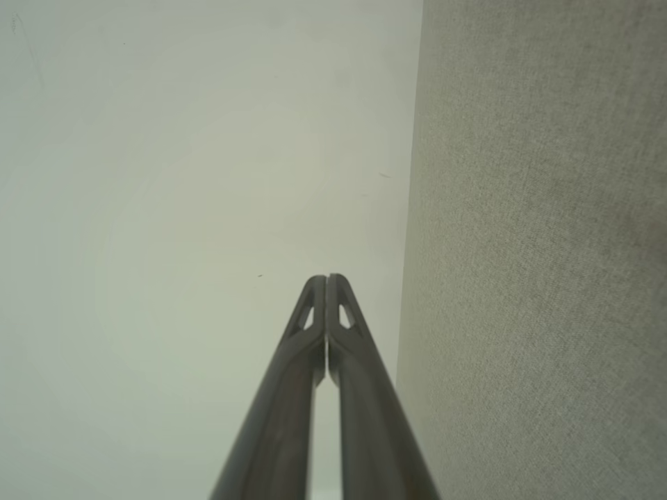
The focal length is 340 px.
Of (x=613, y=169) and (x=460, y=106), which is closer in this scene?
(x=613, y=169)

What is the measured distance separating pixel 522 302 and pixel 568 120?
0.095 metres

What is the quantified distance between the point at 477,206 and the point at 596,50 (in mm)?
114

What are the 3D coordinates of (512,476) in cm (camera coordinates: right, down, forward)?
(11.4, 14.4, 20.0)

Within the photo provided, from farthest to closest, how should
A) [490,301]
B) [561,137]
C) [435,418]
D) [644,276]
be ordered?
[435,418]
[490,301]
[561,137]
[644,276]

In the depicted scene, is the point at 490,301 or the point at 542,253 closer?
the point at 542,253

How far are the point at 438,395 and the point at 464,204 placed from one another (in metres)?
0.190

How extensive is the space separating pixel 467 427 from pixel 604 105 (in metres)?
0.238

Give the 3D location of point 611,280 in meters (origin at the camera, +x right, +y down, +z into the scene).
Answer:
(0.112, 0.012, 0.133)

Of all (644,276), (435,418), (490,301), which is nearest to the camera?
(644,276)

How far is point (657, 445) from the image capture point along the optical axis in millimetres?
113

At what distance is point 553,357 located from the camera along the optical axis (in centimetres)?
16.5

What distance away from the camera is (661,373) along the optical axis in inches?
4.45

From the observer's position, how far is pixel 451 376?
29.1 centimetres

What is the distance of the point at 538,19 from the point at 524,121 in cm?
4.8

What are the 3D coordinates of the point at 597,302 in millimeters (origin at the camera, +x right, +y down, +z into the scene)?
(112, 22, 140)

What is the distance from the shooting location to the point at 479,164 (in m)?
0.236

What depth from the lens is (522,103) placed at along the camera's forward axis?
18.5 centimetres

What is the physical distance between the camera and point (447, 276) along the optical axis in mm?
297

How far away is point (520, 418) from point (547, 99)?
175mm

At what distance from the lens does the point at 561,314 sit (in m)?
0.159

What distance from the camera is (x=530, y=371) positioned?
0.182 m

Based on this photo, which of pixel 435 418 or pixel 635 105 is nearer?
pixel 635 105
